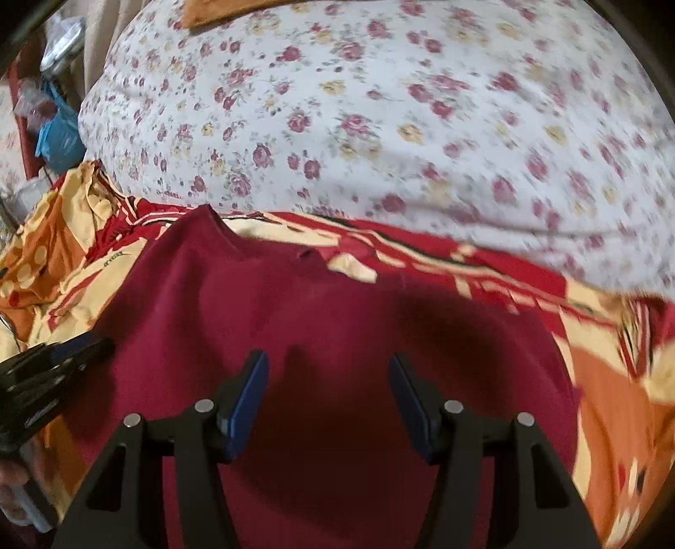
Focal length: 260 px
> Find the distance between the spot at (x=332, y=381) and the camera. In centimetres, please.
13.6
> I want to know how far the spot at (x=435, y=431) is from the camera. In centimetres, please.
6.5
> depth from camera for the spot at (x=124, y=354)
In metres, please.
0.149
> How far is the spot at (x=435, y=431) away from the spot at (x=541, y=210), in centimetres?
24.7
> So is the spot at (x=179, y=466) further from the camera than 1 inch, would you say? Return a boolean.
true
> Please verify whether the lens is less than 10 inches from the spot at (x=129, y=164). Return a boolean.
false
